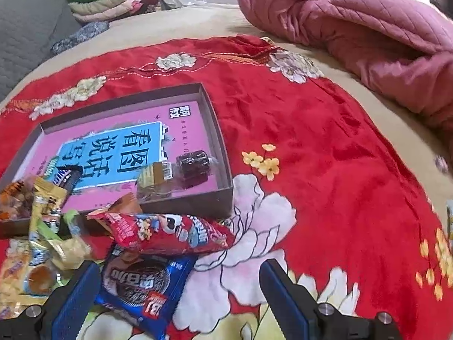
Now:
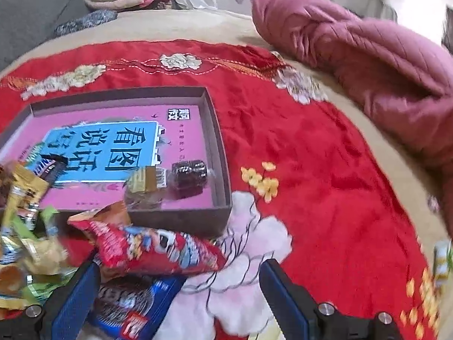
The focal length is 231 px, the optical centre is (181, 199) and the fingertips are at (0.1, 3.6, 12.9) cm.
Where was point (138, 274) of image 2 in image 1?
[153, 256]
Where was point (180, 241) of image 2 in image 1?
[187, 222]
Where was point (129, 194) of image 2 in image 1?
[140, 190]
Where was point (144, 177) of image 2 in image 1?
[152, 172]
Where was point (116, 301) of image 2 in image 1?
[137, 284]
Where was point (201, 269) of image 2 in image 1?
[212, 247]
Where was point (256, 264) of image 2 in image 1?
[263, 239]
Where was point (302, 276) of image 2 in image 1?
[308, 246]
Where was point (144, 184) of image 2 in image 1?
[153, 179]
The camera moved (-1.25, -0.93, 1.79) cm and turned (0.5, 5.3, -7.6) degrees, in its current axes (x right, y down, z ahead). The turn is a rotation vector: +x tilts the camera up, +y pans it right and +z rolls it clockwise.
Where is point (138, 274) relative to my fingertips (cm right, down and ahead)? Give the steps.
Same point in image 1: (153, 256)
Lens distortion: too large to triangulate
Depth ≈ 14.8 cm
Right of the camera ≈ -2.9 cm
Down from the camera ≈ 5.1 cm
From the fingertips = (right, down, depth) − fingertips = (-2.9, 5.1, 14.8) − (0.1, 3.6, 12.9) = (-3.0, 1.5, 1.9) cm
Between the fingers? no
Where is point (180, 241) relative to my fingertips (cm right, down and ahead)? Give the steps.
Same point in image 1: (187, 222)
Lens distortion: small
Corrected for the turn = (187, 222) rotated by (-0.5, -5.3, 7.6) degrees = (162, 223)
Shift in x = 162 − 180 = -18 px
Pixels from centre = 162 − 181 = -19 px
Depth = (focal length × move right − pixels from centre × move ahead) / shift = (231 × (-1.25) − (-19) × 1.79) / (-18) = (-288.75 − (-34.01)) / (-18) = -254.74 / (-18) = 14.2 cm
Right of the camera = (x − centre x) × depth / focal length = (180 − 181) × 14.2 / 231 = -0.1 cm
Down from the camera = (y − centre y) × depth / focal length = (241 − 199) × 14.2 / 231 = 2.6 cm
From the fingertips = (right, down, depth) − fingertips = (-0.1, 2.6, 14.2) − (0.1, 3.6, 12.9) = (-0.2, -1.0, 1.3) cm
Between the fingers? maybe
